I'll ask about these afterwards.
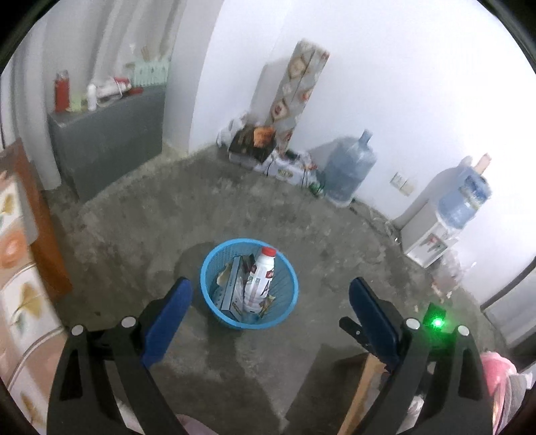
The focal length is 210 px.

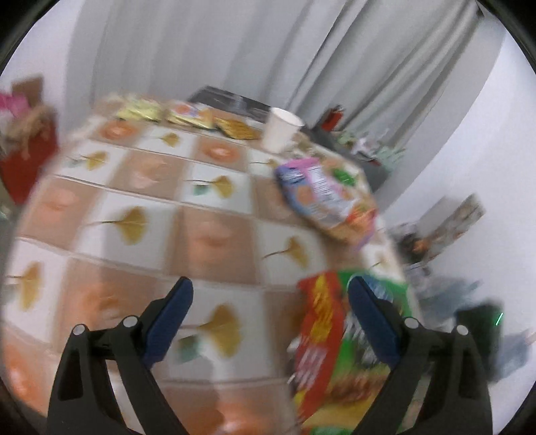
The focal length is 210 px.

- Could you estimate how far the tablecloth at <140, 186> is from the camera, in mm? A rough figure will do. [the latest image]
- About 225 millimeters from the camera.
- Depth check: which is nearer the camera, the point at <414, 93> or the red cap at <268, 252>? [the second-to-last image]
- It's the red cap at <268, 252>.
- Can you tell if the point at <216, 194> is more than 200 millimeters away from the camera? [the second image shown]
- yes
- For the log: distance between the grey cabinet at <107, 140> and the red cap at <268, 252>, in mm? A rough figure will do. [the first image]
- roughly 818 millimeters
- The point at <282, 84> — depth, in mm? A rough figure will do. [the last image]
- 880 millimeters from the camera.
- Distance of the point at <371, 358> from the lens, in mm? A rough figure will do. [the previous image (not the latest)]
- Maybe 475 millimeters.
